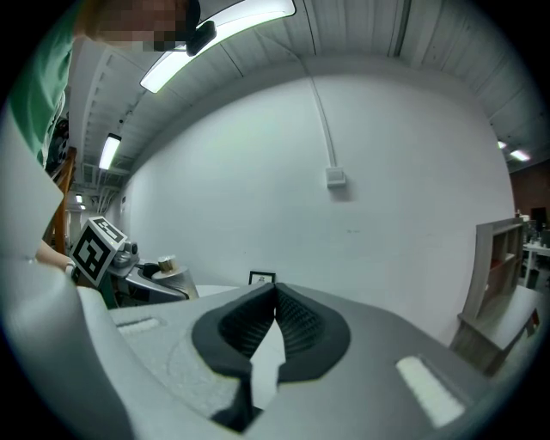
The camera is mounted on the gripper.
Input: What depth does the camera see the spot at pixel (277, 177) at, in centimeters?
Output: Approx. 70.3 centimeters
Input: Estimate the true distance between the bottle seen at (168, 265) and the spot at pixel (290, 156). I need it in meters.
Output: Approx. 0.716 meters
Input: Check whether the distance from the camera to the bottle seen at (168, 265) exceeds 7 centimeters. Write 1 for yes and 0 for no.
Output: 1
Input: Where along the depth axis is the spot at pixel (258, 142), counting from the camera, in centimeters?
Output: Approx. 75.7 centimeters
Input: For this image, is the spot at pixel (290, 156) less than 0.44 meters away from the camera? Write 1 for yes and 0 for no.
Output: 0
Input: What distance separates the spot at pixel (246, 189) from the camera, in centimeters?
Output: Approx. 75.9 centimeters
